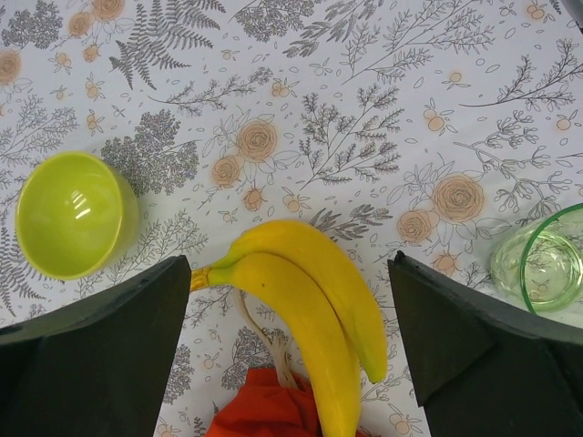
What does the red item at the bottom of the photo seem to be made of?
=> It seems to be made of fabric.
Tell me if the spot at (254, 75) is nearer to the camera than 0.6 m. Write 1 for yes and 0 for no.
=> 1
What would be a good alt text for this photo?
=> Two dark gripper fingers reach over a table with bananas, a yellow-green cup and a glass.
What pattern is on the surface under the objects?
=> It has a print of peach-coloured roses with grey leaves and sprigs on a pale background.
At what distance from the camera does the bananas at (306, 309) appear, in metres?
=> 0.242
